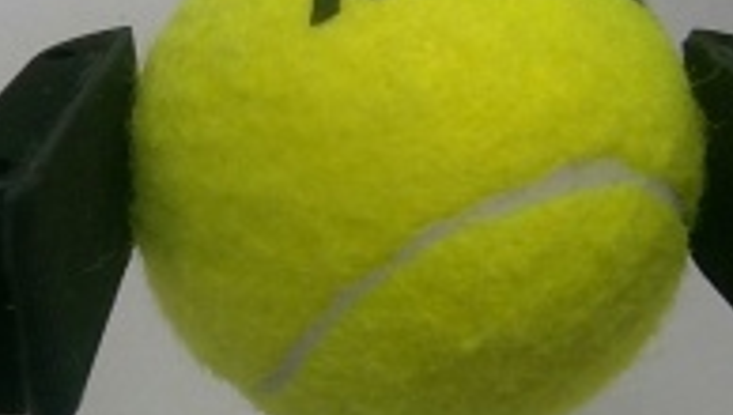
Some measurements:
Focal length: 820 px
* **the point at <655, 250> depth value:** 7.5 cm
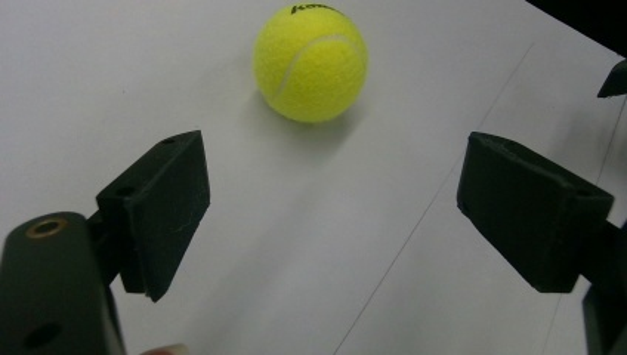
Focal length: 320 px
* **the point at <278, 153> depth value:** 19.6 cm
